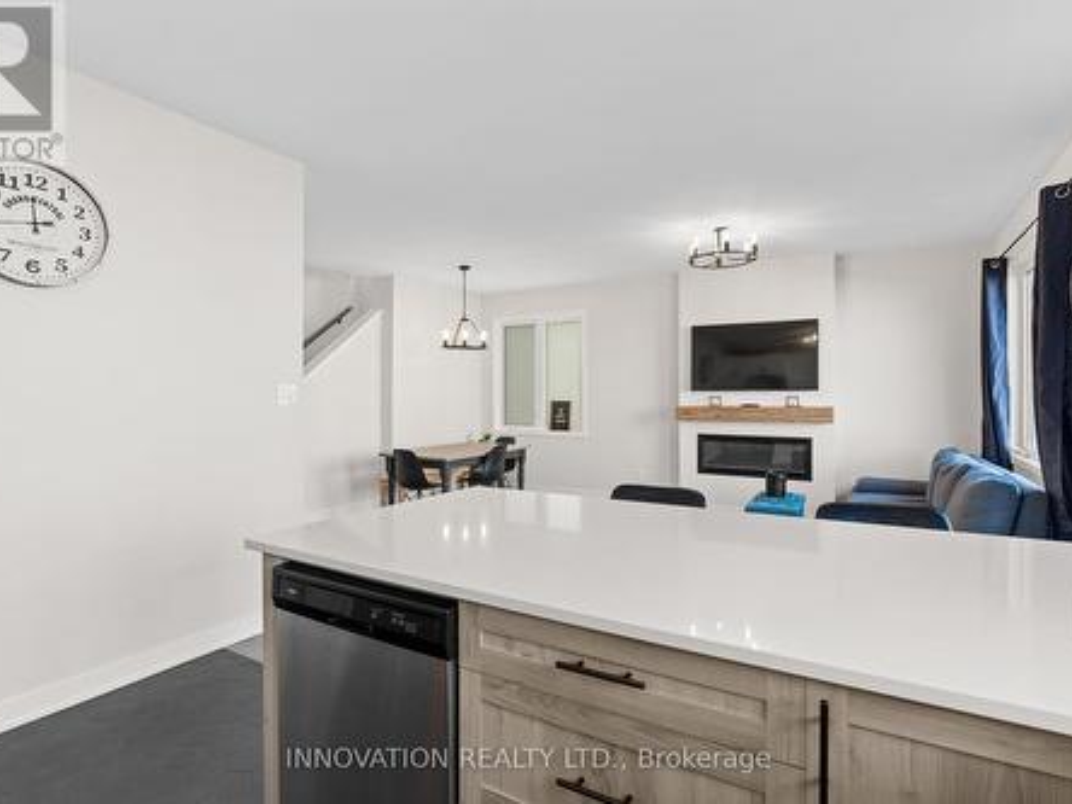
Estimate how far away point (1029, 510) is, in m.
3.166
